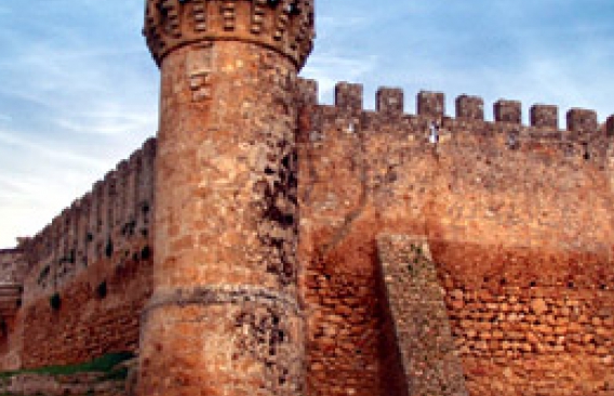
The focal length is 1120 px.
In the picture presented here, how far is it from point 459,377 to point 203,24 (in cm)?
736

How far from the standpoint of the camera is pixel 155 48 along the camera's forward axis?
20289mm

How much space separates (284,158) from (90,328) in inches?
324

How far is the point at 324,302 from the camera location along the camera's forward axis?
19919 mm

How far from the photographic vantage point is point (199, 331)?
17748mm

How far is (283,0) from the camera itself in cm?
1953

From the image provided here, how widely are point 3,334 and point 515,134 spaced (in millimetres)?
18577

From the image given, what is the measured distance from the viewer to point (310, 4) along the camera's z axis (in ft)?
66.7

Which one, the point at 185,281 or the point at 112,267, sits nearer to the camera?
the point at 185,281

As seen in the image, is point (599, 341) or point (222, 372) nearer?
point (222, 372)

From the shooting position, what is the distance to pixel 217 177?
18.6 m

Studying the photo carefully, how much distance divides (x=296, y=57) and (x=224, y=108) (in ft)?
6.40

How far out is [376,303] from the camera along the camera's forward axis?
792 inches

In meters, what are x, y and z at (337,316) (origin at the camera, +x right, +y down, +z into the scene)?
(0.55, 2.11, 19.93)

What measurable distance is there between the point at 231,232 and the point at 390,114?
15.6 ft

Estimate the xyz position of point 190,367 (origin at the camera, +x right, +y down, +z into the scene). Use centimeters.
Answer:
(-182, 265, 1759)

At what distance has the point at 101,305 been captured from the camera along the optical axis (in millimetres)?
25086

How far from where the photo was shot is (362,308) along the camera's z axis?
2009 centimetres

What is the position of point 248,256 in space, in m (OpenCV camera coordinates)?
(-0.97, 0.97, 18.46)

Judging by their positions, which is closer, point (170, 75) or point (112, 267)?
point (170, 75)

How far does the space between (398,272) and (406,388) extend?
273cm

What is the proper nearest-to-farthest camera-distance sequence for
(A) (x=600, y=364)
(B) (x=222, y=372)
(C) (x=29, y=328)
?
(B) (x=222, y=372)
(A) (x=600, y=364)
(C) (x=29, y=328)

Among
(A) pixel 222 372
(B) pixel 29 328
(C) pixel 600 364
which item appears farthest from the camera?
(B) pixel 29 328
